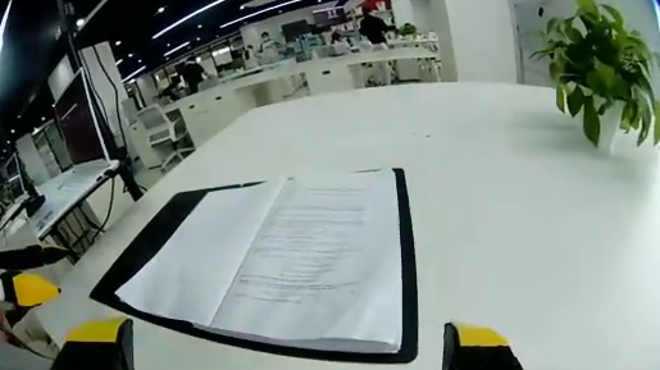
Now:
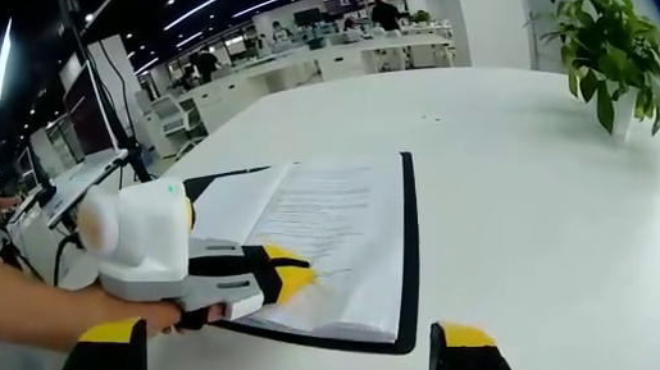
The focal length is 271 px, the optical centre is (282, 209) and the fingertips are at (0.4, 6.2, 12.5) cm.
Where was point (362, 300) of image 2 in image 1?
[362, 312]
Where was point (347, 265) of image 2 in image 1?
[347, 279]
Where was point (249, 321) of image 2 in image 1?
[249, 336]
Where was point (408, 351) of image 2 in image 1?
[410, 360]
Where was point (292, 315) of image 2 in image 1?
[293, 328]
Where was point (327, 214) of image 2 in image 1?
[324, 230]
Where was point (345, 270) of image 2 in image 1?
[344, 284]
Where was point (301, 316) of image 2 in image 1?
[302, 329]
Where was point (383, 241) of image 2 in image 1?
[380, 256]
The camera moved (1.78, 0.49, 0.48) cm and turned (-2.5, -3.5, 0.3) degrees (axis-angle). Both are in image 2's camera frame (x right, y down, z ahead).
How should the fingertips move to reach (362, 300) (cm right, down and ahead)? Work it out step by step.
Match in image 1: (362, 312)
Lens distortion: too large to triangulate
Depth ≈ 20.9 cm
Right of the camera ≈ 6.7 cm
Down from the camera ≈ 7.6 cm
From the fingertips = (right, down, depth) − fingertips = (6.7, 7.6, 20.9) − (0.4, 6.2, 12.5) = (6.3, 1.4, 8.4) cm
If I closed now, would that point be between the fingertips? no
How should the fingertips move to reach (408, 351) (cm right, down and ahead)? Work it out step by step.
Match in image 1: (410, 360)
Lens distortion: too large to triangulate
Depth ≈ 17.1 cm
Right of the camera ≈ 9.7 cm
Down from the camera ≈ 10.9 cm
From the fingertips = (right, down, depth) − fingertips = (9.7, 10.9, 17.1) − (0.4, 6.2, 12.5) = (9.3, 4.7, 4.6) cm
If I closed now, would that point be between the fingertips? no
